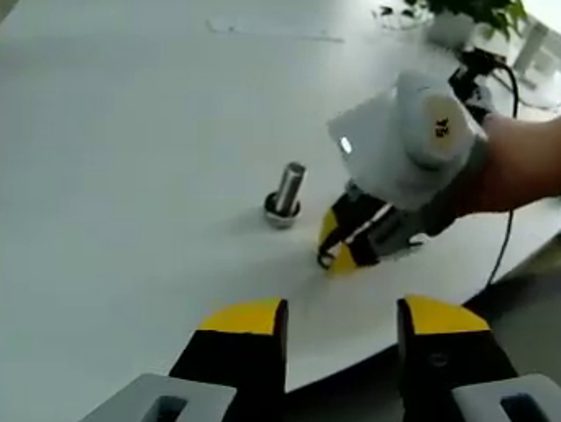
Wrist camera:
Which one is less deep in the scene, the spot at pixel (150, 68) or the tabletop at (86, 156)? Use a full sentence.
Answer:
Measured from the camera, the closer of the spot at pixel (150, 68) and the tabletop at (86, 156) is the tabletop at (86, 156).
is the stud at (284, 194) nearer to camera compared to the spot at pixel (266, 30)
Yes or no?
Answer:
Yes
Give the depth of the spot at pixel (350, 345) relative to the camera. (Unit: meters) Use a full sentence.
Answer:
The camera is separated from the spot at pixel (350, 345) by 0.279 m.
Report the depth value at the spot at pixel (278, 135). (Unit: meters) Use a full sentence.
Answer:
Relative to the camera, the spot at pixel (278, 135) sits at a depth of 0.431 m.
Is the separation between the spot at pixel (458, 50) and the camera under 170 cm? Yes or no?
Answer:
Yes
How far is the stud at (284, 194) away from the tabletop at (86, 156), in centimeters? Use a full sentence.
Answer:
In the real scene, the stud at (284, 194) and the tabletop at (86, 156) are separated by 22.2 cm, point to point.
